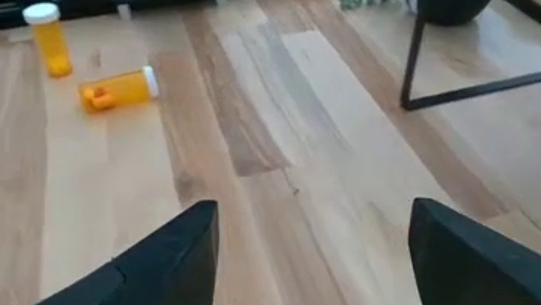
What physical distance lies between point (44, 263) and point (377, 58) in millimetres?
332

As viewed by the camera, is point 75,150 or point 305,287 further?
point 75,150

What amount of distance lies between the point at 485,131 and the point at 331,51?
0.543 ft

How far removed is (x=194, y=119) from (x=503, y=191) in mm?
237

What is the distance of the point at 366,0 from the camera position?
556 mm

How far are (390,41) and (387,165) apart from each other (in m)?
0.184

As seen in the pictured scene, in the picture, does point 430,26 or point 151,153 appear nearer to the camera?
point 151,153

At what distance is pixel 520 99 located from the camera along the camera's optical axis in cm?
41.9

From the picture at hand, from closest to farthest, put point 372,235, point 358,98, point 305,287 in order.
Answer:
point 305,287 → point 372,235 → point 358,98

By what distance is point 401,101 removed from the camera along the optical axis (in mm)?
409

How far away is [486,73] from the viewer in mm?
447

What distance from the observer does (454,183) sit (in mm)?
346

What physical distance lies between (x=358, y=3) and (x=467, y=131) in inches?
9.10

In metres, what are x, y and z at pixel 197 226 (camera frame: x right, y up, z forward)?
(-0.013, -0.013, 0.089)

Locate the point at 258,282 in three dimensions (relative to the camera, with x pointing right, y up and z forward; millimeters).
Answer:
(-7, -75, 288)

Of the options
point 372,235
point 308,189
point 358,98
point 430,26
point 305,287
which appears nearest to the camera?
point 305,287

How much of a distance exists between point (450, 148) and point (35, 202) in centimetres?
30.2

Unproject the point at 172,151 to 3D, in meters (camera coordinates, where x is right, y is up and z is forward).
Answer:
(-0.074, 0.001, 0.374)

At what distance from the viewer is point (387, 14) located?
535 millimetres

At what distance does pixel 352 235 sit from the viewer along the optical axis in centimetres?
31.2

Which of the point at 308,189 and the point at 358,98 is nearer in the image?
the point at 308,189

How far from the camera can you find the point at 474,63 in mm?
462

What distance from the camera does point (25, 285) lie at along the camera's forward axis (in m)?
0.288
